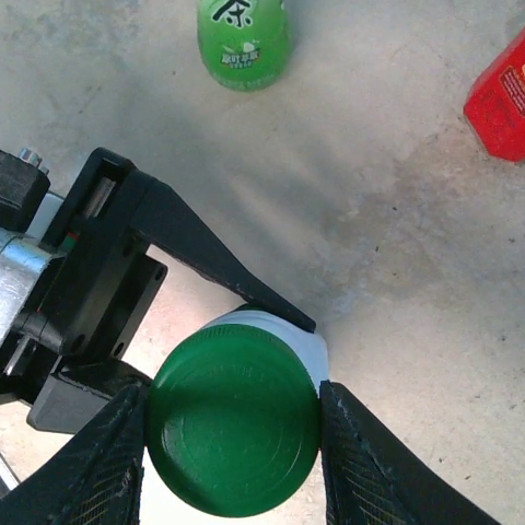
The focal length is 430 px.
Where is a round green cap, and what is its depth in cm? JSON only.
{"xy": [234, 427], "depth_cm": 8.9}
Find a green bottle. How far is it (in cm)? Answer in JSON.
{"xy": [242, 33], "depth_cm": 26.5}
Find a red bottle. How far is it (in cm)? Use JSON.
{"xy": [522, 103], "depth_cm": 24.0}
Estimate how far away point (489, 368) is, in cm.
27.2
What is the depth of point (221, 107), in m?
0.330
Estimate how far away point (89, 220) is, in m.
0.151
